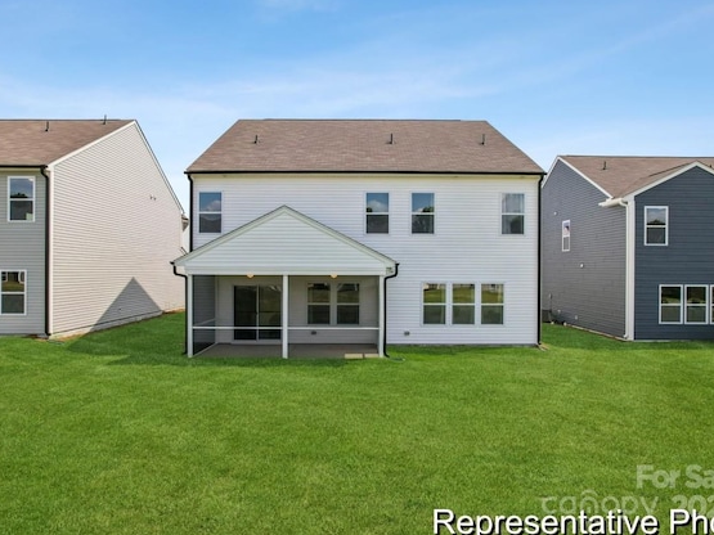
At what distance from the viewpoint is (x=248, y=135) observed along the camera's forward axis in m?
18.5

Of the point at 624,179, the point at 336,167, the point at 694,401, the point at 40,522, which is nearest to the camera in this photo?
the point at 40,522

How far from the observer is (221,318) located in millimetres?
16073

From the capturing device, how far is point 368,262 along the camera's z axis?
44.7 feet

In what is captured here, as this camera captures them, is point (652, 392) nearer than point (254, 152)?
Yes

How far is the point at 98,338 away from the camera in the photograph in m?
16.6

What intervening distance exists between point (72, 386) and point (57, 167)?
940cm

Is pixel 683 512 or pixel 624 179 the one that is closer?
pixel 683 512

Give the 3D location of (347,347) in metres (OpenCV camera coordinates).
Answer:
(-0.29, 2.58, 15.48)

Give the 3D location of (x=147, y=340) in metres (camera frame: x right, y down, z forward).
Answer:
(-7.29, 2.52, 16.78)

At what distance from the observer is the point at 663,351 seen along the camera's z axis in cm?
1548

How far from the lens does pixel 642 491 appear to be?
5.76 meters

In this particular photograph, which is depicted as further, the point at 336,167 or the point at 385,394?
the point at 336,167

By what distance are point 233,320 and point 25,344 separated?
5.90 metres

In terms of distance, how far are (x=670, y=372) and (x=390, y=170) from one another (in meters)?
9.76

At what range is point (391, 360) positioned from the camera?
1333 centimetres

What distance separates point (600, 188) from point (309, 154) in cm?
1195

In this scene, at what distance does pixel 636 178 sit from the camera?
67.3ft

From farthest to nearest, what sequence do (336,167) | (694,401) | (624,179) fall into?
(624,179), (336,167), (694,401)

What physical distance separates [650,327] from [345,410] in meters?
14.2

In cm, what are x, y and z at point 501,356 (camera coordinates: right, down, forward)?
(422, 262, 1413)

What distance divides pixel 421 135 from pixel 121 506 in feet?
54.0

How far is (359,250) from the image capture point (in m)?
13.7
